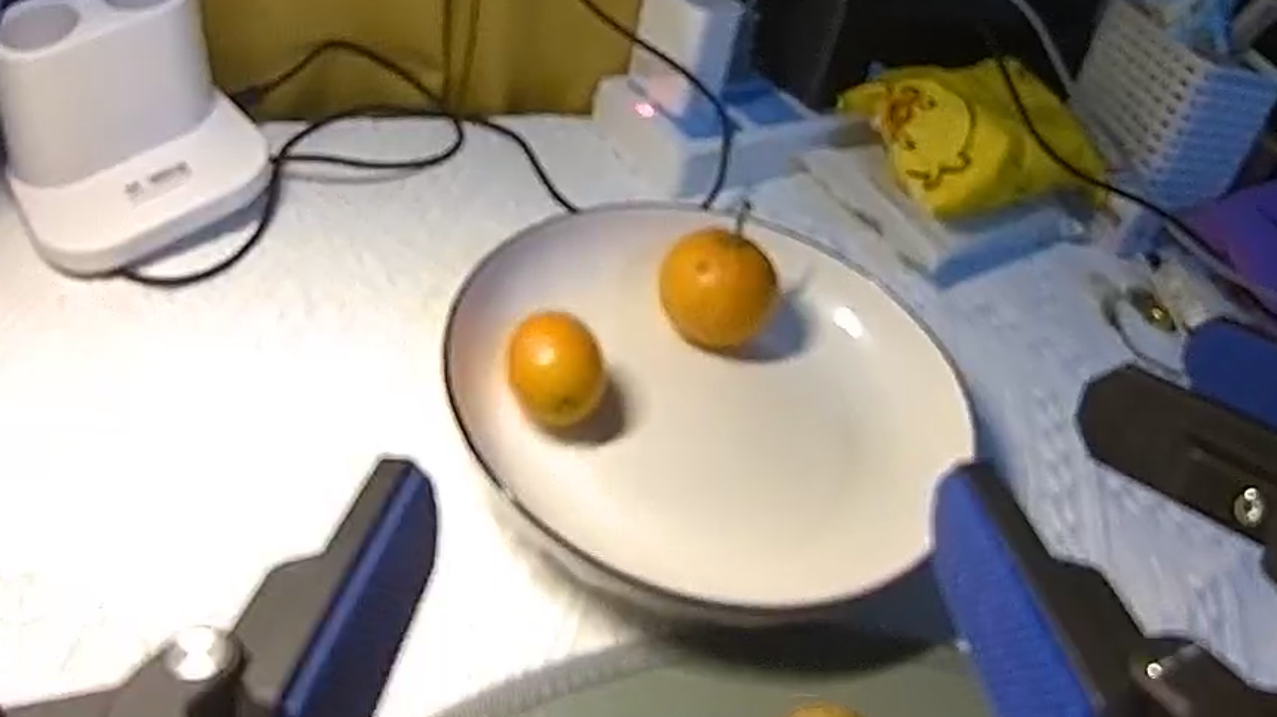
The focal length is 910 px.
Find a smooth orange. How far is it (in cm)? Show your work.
Location: (550, 358)
Opposite edges: (530, 317), (583, 422)
Apparent size = sqrt((583 - 530)^2 + (422 - 317)^2) = 118 px
Real size: about 3.6 cm
Distance = focal length * real size / apparent size = 910 * 3.6 / 118 = 27.8 cm
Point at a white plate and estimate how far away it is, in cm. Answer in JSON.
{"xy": [772, 480], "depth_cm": 29.2}
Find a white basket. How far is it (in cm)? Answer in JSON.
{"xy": [1176, 118], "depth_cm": 46.0}
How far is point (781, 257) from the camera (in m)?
0.362
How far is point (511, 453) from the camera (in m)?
0.266
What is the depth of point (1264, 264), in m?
0.433
